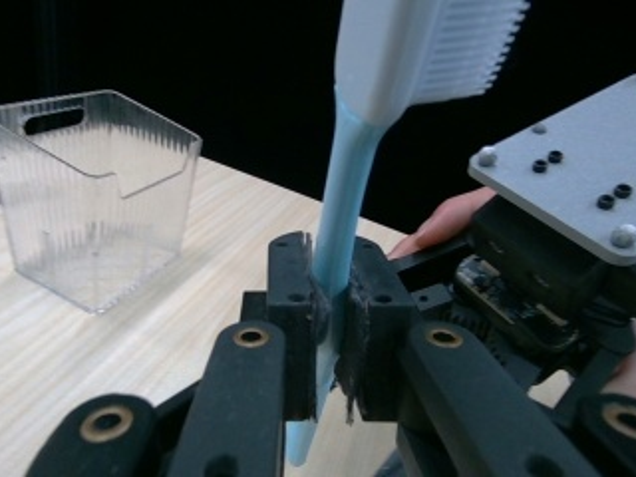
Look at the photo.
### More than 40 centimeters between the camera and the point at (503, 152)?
No

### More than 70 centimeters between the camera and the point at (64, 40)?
Yes

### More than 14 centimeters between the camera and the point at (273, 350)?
No

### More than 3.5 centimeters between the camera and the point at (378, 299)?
Yes

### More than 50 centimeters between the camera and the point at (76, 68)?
Yes

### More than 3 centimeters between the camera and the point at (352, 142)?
Yes

